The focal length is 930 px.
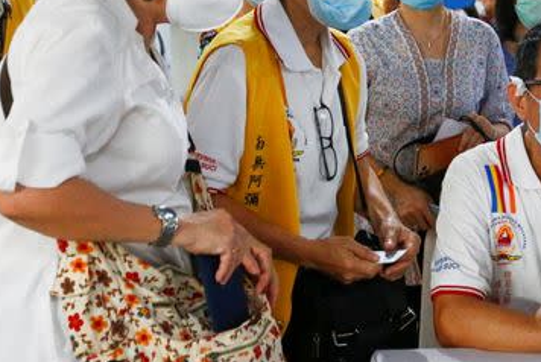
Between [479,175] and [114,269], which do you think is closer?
[114,269]

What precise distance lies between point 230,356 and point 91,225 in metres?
0.27

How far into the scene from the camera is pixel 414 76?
2606 mm

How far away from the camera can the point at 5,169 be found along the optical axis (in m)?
1.28

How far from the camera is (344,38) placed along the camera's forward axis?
2248mm

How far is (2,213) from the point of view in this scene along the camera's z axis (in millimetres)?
1294

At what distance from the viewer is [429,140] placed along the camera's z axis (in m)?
2.56

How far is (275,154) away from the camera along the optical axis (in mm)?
1927

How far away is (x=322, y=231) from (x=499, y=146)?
434 mm

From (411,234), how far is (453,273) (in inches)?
9.5

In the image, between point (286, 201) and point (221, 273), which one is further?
point (286, 201)

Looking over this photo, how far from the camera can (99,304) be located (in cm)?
132

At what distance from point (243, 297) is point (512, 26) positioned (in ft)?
6.53

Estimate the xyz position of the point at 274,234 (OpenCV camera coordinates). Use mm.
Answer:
(9, 105, 1859)

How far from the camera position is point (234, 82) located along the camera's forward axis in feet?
6.20

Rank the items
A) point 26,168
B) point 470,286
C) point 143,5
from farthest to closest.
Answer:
point 470,286 > point 143,5 > point 26,168

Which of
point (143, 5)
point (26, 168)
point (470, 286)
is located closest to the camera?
point (26, 168)

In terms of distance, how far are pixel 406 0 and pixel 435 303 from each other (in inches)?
44.8

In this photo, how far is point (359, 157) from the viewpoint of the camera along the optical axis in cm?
220

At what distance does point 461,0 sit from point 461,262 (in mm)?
9403

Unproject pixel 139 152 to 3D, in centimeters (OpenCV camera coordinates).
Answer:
(-19, -4, 141)

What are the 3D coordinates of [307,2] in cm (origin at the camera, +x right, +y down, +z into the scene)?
(8, -41, 210)

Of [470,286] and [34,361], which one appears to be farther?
[470,286]
